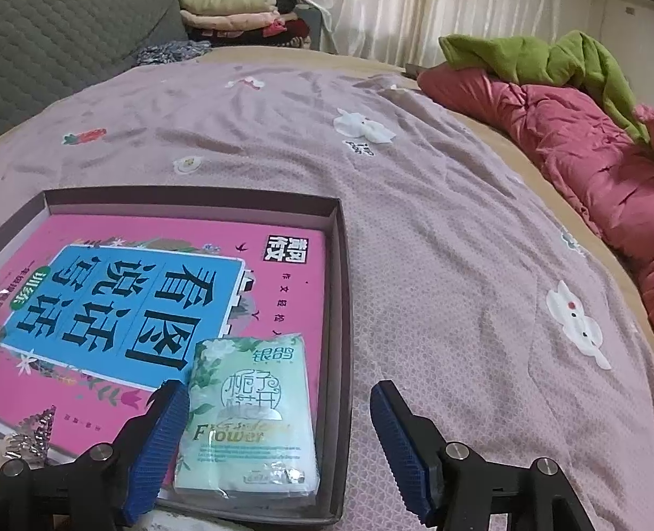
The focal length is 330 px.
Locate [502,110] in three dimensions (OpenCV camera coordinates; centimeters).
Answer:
(46.4, -40.7, 70.2)

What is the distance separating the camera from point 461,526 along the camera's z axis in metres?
0.047

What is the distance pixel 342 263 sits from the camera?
208 mm

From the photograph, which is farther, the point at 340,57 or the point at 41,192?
the point at 340,57

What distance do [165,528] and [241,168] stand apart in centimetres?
32.0

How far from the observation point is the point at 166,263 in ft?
0.717

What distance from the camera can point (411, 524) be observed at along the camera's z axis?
0.114 metres

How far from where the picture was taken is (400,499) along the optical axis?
0.124m

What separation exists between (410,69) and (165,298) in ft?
4.395

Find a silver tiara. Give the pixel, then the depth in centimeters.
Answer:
(32, 430), 7.3 centimeters

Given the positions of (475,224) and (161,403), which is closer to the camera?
(161,403)

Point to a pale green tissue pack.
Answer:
(248, 414)

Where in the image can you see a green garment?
[534, 51]

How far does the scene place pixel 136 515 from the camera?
50mm

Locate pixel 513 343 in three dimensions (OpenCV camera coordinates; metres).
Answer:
(0.139, 0.052, 0.210)

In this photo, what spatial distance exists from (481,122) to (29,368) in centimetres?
100.2

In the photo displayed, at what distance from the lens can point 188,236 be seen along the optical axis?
0.248m

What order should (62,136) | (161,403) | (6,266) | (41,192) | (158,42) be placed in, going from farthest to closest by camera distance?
(158,42) > (62,136) > (41,192) > (6,266) > (161,403)

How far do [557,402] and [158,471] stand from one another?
24.1 cm

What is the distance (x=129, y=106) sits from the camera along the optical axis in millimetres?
471

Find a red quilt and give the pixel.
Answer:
(608,174)
